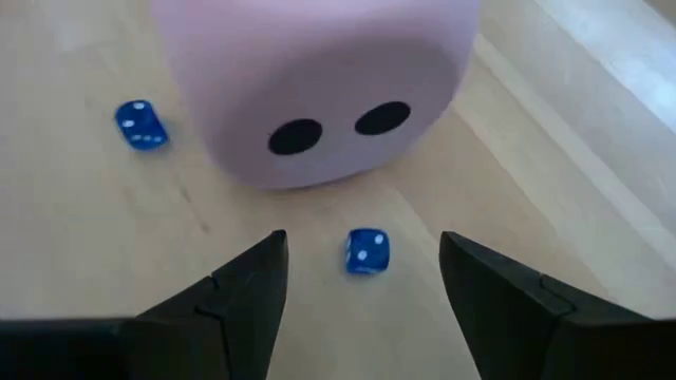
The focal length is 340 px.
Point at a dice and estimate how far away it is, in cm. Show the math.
Location: (137, 119)
Edge pixels: (127, 102), (152, 148)
Apparent size = √((152 − 127)² + (148 − 102)²) = 52 px
Real size ≈ 1.9 cm
Depth = focal length × real size ÷ apparent size = 340 × 1.9 ÷ 52 = 12.4 cm
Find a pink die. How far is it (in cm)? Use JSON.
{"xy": [318, 79], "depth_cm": 7.8}
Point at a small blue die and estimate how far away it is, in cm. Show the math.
Location: (367, 246)
Edge pixels: (367, 228), (367, 273)
Apparent size = 273 − 228 = 45 px
Real size ≈ 1.6 cm
Depth = focal length × real size ÷ apparent size = 340 × 1.6 ÷ 45 = 12.1 cm
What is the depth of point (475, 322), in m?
0.08
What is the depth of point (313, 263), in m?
0.13
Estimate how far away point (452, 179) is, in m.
0.15
